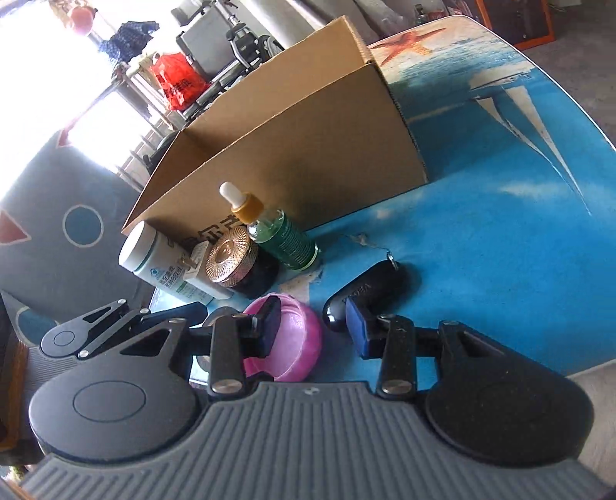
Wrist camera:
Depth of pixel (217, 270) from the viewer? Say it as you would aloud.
Ten inches.
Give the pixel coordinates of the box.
(292, 142)
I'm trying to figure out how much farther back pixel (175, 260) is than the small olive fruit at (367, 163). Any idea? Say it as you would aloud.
Small olive fruit not visible.
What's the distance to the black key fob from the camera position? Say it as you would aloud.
Seven inches.
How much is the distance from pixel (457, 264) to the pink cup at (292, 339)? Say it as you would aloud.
Five inches.
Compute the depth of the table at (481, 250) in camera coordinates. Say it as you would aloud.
Seven inches.
